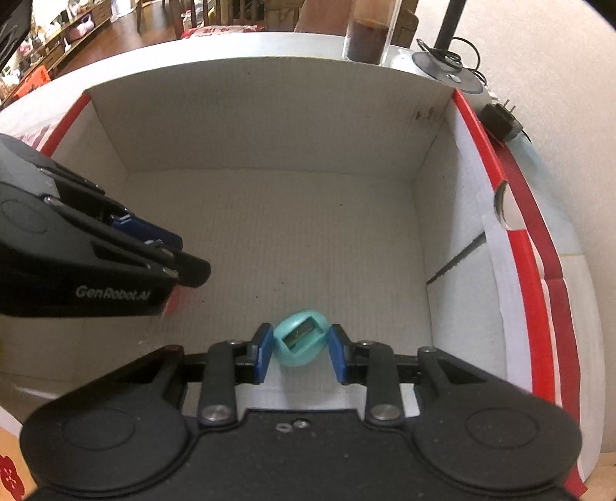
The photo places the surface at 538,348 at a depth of nine centimetres.
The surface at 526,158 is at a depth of thirty-two centimetres.
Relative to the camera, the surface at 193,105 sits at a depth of eighteen centimetres.
